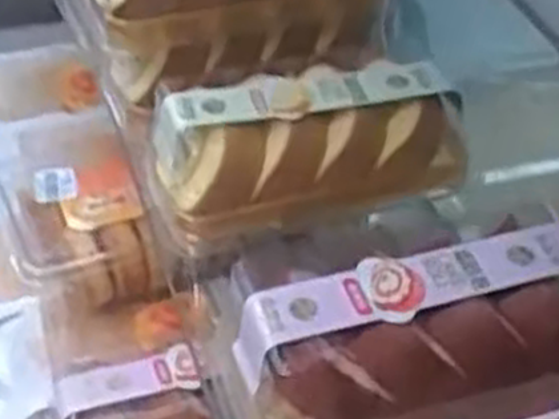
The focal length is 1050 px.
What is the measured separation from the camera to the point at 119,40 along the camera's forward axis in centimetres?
68.3

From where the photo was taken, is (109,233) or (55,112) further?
(55,112)

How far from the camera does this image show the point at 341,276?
1.775ft

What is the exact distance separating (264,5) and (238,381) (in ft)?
0.998

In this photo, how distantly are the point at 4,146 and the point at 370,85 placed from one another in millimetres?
385

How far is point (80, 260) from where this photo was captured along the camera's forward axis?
0.729 metres

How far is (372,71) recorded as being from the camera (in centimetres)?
67.9

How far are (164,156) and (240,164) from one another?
0.170 ft

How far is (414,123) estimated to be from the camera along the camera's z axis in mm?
683

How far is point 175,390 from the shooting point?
658 millimetres

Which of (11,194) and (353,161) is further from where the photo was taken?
(11,194)

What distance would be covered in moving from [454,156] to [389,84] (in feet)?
0.219

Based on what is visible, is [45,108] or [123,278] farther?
[45,108]

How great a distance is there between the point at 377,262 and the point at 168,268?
0.258 m

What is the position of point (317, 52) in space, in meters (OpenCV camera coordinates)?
(0.026, -0.107, 0.709)

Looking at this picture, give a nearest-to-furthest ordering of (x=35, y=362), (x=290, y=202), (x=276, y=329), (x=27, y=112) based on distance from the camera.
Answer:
1. (x=276, y=329)
2. (x=290, y=202)
3. (x=35, y=362)
4. (x=27, y=112)

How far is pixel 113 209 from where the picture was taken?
76.9cm

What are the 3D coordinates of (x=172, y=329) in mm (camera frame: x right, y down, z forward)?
(-75, 84, 743)

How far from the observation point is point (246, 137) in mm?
644

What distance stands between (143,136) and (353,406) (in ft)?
0.907

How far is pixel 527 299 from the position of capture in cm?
54.9

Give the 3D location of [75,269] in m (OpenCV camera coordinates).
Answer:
(-0.140, 0.041, 0.723)

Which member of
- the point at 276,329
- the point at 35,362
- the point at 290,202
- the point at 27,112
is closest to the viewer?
the point at 276,329
